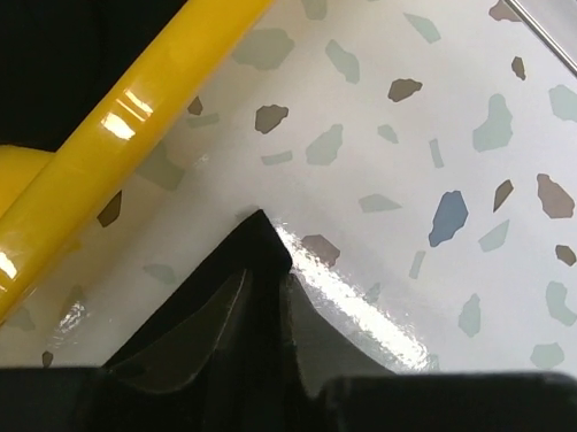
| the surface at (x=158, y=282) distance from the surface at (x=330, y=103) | 3 in. |
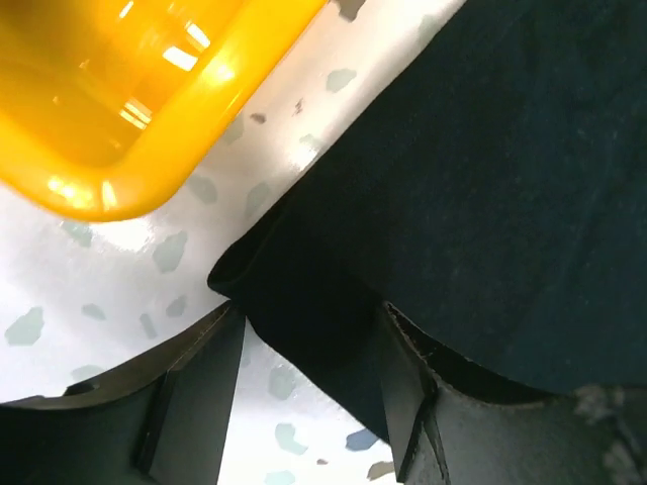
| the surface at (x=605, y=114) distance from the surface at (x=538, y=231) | 2 in. |
